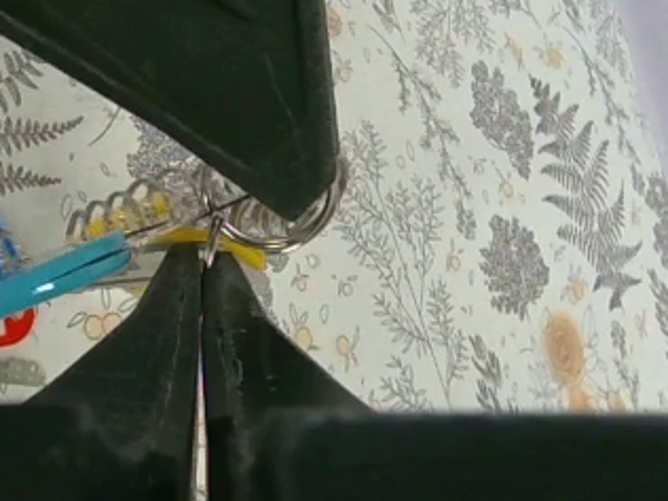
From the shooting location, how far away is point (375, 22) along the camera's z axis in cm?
44.5

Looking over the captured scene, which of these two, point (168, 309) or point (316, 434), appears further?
point (168, 309)

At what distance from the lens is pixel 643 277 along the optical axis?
589 millimetres

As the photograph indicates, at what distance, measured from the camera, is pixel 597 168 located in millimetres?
575

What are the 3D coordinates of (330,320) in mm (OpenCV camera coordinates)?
(-3, 31, 386)

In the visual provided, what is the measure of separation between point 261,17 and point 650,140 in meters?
0.565

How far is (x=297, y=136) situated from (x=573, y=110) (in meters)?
0.471

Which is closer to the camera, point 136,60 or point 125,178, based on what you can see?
point 136,60

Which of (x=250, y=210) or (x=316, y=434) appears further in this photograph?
(x=250, y=210)

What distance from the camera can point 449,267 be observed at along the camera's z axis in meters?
0.450

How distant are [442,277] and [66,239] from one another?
0.213m

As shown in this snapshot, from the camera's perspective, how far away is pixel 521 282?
1.612 ft

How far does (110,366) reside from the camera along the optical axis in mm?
90

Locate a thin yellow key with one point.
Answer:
(237, 250)

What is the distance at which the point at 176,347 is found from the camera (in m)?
0.097

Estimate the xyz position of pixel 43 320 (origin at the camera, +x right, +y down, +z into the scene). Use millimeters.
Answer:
(-104, 25, 289)

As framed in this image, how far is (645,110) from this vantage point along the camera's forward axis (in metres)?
0.640

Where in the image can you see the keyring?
(303, 225)

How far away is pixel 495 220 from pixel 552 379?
0.094 m
